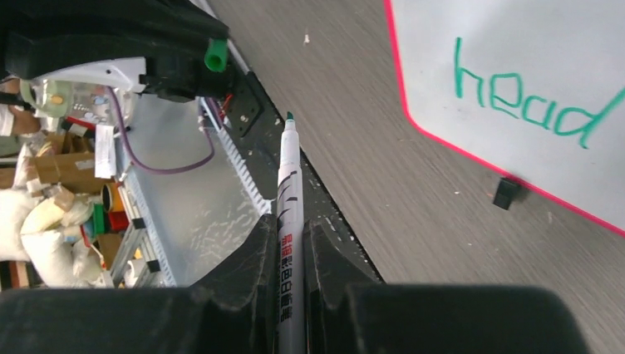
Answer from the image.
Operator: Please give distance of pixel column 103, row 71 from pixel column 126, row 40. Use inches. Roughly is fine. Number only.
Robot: 11
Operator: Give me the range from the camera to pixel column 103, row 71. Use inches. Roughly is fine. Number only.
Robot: 17
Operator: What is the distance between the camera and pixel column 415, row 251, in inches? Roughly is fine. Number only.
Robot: 15
